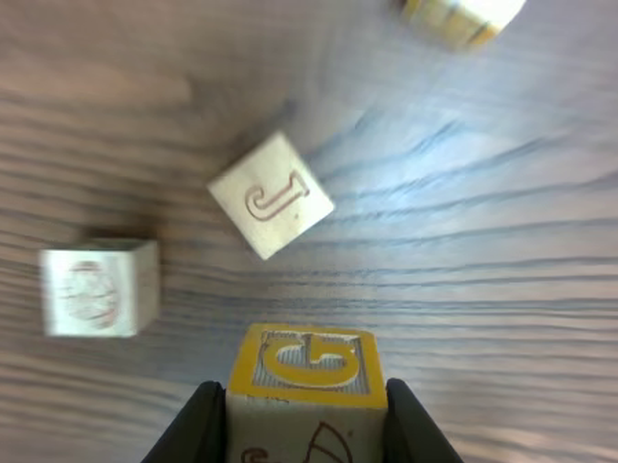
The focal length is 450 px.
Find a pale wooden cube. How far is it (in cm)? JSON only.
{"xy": [269, 193], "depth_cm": 14.3}
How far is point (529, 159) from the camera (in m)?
0.169
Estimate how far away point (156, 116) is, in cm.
16.9
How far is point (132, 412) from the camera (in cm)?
19.0
